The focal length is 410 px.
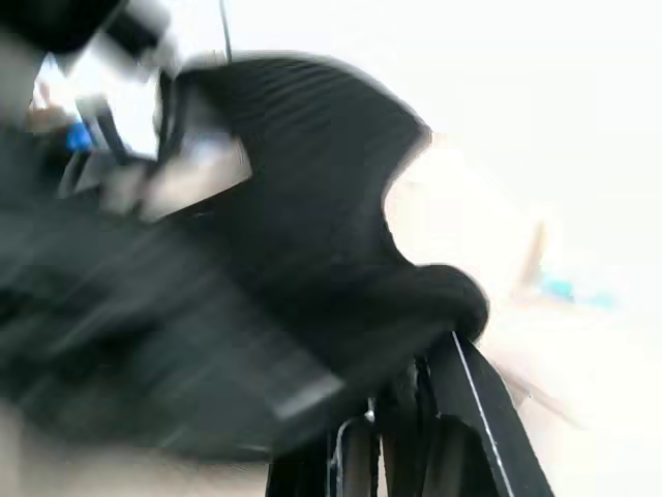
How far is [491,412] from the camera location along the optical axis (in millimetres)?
60

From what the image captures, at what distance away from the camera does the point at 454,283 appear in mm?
78

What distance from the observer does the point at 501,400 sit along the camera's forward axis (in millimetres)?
63

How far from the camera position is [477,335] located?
0.077 metres

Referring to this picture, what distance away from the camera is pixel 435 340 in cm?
7.1

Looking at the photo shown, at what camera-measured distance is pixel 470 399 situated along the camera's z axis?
2.44 inches

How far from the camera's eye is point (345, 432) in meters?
0.065
